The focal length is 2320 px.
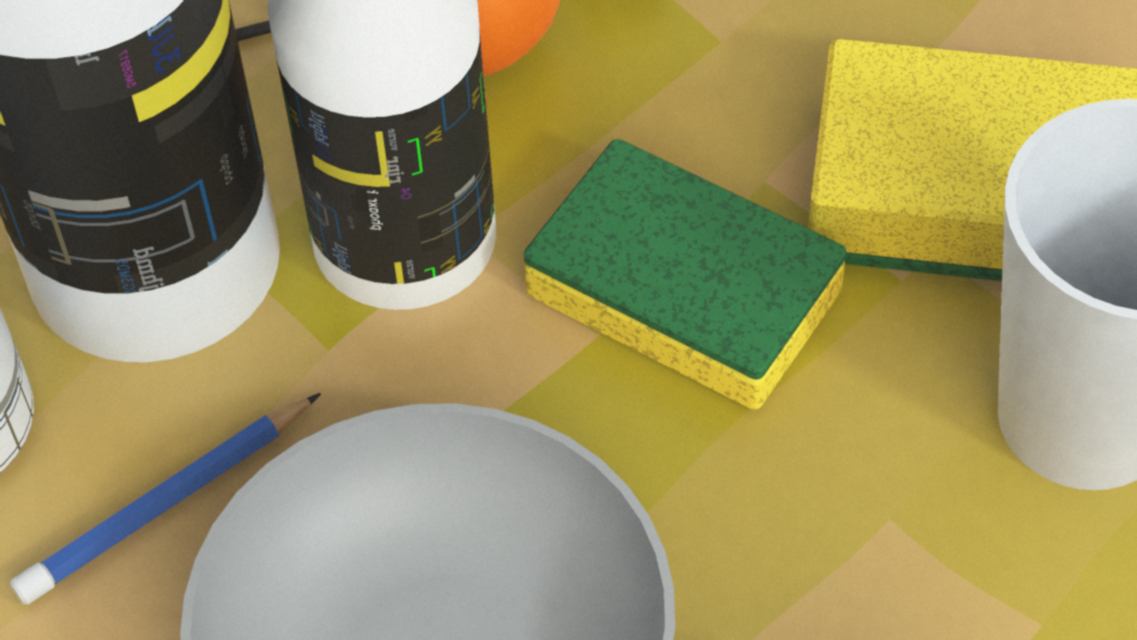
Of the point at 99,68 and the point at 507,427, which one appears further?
the point at 507,427

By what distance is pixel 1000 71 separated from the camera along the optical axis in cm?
80.3

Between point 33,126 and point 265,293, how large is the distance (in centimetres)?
13.5

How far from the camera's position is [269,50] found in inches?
33.98

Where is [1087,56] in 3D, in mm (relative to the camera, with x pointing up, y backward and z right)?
(97, -851, 191)

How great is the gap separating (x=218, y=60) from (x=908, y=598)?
271mm

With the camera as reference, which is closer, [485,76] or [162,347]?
[162,347]

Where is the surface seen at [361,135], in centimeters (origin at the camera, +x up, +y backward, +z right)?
(5.7, -71.7, -6.4)

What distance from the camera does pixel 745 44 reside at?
859mm

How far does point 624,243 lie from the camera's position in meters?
0.777

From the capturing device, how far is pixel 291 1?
69.8 cm

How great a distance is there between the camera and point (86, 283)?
749 mm

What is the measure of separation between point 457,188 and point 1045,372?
19.7cm

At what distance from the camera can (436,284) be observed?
2.581 feet

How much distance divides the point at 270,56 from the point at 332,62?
172 millimetres

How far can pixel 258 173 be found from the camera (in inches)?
30.06

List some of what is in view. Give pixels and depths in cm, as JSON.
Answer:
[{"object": "pencil", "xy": [155, 502], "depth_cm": 74.3}]
